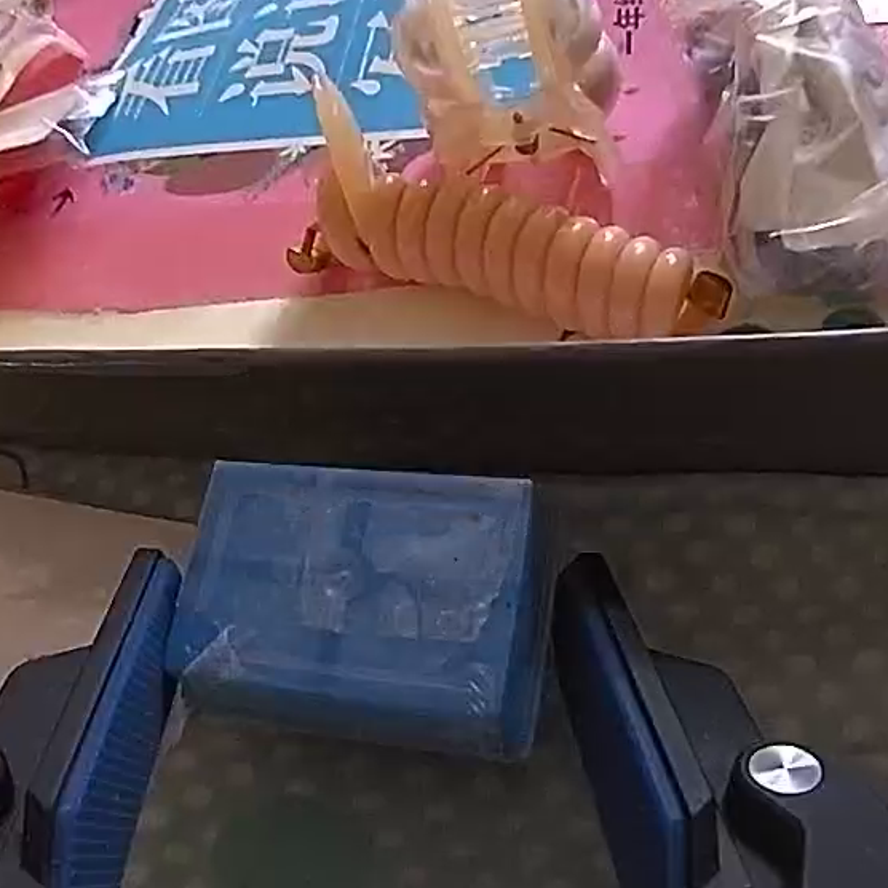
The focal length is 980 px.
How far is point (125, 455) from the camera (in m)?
0.165
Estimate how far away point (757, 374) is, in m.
0.108
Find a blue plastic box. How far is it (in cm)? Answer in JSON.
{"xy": [345, 601], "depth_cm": 10.7}
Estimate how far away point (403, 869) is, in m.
0.116
